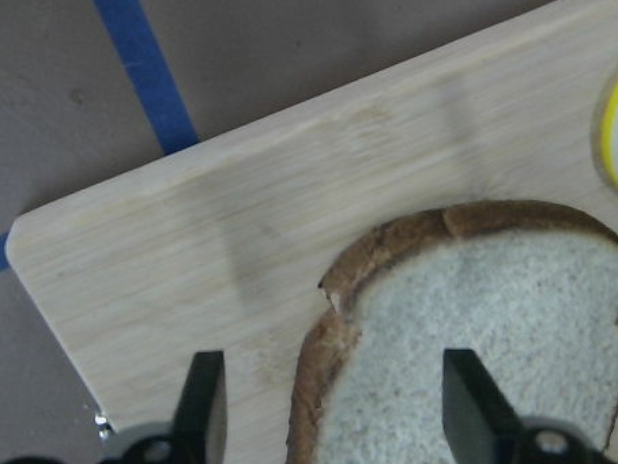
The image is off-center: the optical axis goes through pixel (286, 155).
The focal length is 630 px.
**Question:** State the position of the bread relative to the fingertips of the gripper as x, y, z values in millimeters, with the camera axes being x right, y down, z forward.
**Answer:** 55, -22, 13

